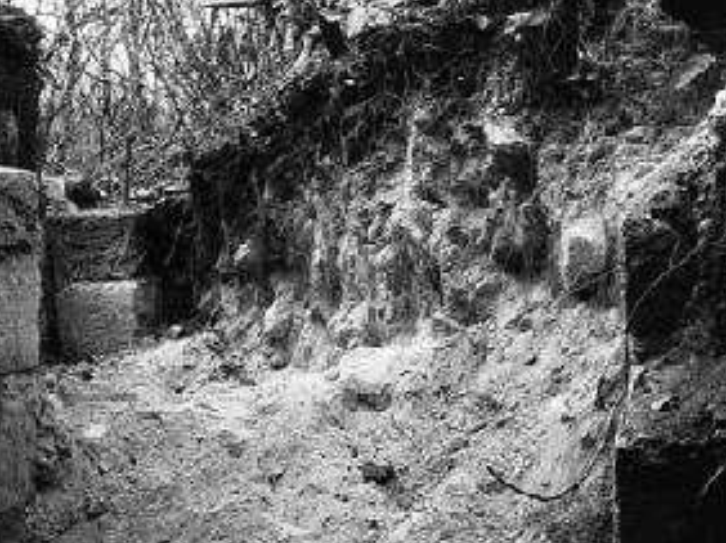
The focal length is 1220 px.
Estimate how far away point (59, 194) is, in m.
2.434
